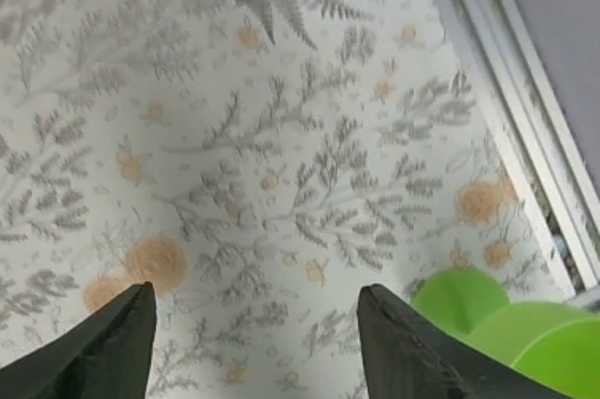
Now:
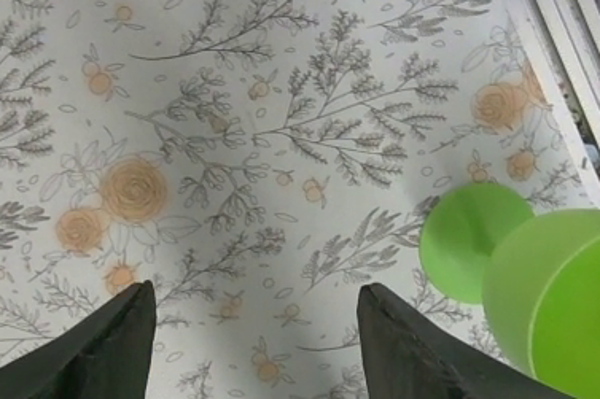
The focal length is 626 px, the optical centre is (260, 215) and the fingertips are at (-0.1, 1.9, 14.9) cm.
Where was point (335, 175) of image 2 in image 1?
[333, 258]
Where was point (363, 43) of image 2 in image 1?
[361, 145]
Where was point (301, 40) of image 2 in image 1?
[308, 140]
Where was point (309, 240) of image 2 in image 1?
[309, 314]
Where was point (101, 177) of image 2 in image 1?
[126, 251]
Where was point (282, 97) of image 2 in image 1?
[290, 188]
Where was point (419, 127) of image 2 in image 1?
[408, 219]
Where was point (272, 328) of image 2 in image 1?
[273, 392]
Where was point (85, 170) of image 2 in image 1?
[113, 245]
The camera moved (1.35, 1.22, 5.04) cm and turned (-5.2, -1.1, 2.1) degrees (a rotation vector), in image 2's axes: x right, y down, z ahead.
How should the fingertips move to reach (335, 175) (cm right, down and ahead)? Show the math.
In image 1: (333, 258)
Lens distortion: small
Corrected for the turn = (333, 258) rotated by (5.2, 1.1, -2.1) degrees = (346, 198)
Shift in y = 198 - 175 = 23 px
Pixels from centre = 198 - 215 = -17 px
Depth = (focal length × move down - pixels from centre × move ahead) / shift = (626 × 1.22 - (-17) × 5.04) / 23 = (763.72 - (-85.68)) / 23 = 849.4 / 23 = 36.9 cm
Right of the camera = (x - centre x) × depth / focal length = (335 - 260) × 36.9 / 626 = 4.4 cm
Down from the camera = (y - centre y) × depth / focal length = (175 - 215) × 36.9 / 626 = -2.4 cm
From the fingertips = (right, down, depth) - fingertips = (4.4, -2.4, 36.9) - (-0.1, 1.9, 14.9) = (4.5, -4.3, 22.0) cm
Between the fingers? no
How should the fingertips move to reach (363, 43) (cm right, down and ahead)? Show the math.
In image 1: (361, 145)
Lens distortion: small
Corrected for the turn = (361, 145) rotated by (5.2, 1.1, -2.1) degrees = (371, 82)
Shift in y = 82 - 43 = 39 px
Pixels from centre = 82 - 215 = -133 px
Depth = (focal length × move down - pixels from centre × move ahead) / shift = (626 × 1.22 - (-133) × 5.04) / 39 = (763.72 - (-670.32)) / 39 = 1434.04 / 39 = 36.8 cm
Right of the camera = (x - centre x) × depth / focal length = (363 - 260) × 36.8 / 626 = 6.1 cm
Down from the camera = (y - centre y) × depth / focal length = (43 - 215) × 36.8 / 626 = -10.1 cm
From the fingertips = (right, down, depth) - fingertips = (6.1, -10.1, 36.8) - (-0.1, 1.9, 14.9) = (6.2, -12.0, 21.9) cm
Between the fingers? no
